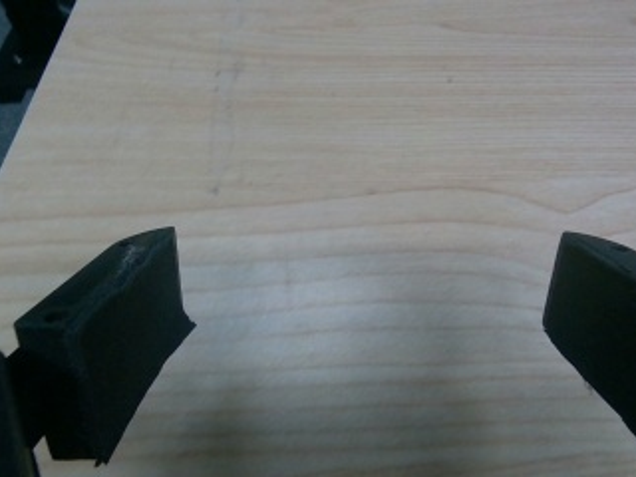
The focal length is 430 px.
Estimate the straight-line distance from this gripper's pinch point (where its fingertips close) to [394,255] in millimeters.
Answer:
25

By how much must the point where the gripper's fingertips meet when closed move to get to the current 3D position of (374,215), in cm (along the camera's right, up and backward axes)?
(0.7, 1.4, -3.0)

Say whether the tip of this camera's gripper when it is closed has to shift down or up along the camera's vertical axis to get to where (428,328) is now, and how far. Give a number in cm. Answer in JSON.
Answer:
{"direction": "down", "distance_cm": 1.9}

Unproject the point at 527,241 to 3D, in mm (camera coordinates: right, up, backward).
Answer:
(67, -1, -136)

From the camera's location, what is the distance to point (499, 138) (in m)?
0.160

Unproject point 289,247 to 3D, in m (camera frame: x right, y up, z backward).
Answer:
(-0.009, -0.003, -0.137)

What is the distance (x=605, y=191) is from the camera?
0.478 feet

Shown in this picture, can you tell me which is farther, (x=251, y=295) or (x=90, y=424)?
(x=251, y=295)

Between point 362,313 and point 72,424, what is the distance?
78 millimetres

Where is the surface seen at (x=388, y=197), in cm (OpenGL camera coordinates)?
(2.4, 1.4, -14.6)

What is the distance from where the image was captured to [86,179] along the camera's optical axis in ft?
0.501

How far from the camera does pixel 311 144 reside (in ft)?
0.524

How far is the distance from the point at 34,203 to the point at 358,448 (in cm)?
13.2

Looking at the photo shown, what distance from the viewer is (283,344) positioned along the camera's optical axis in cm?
12.0

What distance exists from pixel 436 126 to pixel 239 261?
9.0 centimetres

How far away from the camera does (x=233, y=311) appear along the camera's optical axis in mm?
126

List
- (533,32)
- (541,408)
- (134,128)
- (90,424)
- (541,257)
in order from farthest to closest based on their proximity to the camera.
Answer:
(533,32)
(134,128)
(541,257)
(541,408)
(90,424)

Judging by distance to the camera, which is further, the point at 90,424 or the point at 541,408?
the point at 541,408

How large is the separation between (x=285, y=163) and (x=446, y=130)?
6.2 centimetres

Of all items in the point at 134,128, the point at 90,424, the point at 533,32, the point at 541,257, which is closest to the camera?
the point at 90,424

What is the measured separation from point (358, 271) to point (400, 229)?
2.1cm

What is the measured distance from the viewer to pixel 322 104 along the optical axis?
171mm

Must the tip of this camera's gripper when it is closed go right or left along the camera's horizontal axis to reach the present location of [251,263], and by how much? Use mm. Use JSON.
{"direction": "left", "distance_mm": 32}

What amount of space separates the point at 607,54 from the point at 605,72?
1.3cm

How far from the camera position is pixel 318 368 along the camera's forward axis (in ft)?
0.383

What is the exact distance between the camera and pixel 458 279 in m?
0.130

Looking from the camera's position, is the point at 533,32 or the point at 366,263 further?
the point at 533,32
